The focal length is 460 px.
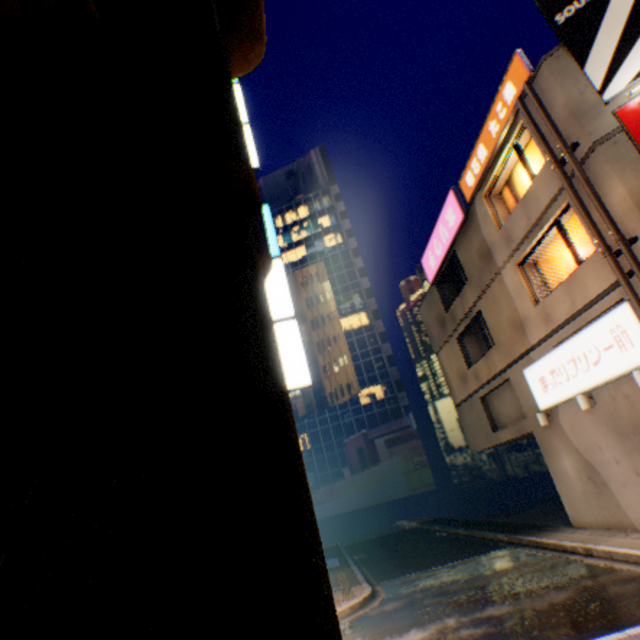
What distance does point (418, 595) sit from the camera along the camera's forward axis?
514 inches

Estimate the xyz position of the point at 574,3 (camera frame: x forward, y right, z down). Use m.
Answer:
(11.67, 6.53, -8.17)

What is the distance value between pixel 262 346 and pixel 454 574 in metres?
14.5

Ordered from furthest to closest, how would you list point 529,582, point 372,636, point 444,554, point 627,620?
point 444,554, point 529,582, point 372,636, point 627,620

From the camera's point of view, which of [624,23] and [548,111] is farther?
[548,111]

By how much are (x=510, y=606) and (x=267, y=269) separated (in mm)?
9601

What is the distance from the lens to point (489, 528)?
21.5m

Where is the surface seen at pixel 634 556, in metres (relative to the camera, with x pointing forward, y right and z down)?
(10.87, 7.06, 5.28)

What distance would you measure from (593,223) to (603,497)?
8.40m

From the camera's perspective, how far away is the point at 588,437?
14313mm

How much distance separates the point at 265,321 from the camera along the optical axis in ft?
10.6

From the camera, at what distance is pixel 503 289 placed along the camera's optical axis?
56.3 feet

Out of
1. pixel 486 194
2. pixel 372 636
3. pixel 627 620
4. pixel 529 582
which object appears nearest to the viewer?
pixel 627 620

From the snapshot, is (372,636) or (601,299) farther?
(601,299)

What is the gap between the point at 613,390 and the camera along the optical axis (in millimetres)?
12714

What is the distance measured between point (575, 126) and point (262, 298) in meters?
11.7

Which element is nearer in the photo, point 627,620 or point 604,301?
point 627,620

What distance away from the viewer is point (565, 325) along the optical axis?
46.1 ft

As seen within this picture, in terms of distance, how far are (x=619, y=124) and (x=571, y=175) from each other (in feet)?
5.32

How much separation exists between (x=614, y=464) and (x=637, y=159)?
8286 millimetres

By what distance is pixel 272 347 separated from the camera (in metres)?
3.17

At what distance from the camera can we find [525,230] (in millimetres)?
14858

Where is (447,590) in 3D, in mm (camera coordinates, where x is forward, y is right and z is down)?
(12876, 3392, 7188)
